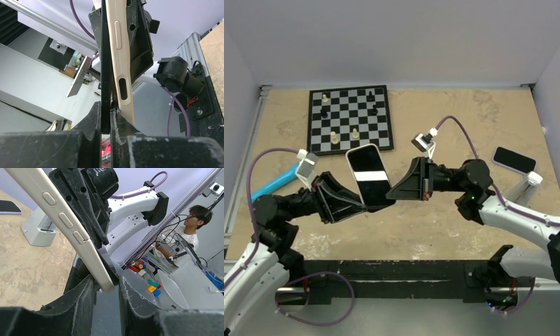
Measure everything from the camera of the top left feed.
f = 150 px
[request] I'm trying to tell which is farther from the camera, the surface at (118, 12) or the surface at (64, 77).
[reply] the surface at (64, 77)
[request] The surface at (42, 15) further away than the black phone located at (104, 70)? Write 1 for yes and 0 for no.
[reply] 1
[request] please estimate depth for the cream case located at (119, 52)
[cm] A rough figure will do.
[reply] 10 centimetres
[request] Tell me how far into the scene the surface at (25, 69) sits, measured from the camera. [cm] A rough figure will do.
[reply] 279 centimetres
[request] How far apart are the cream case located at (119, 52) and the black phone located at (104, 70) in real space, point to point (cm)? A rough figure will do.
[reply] 2 centimetres
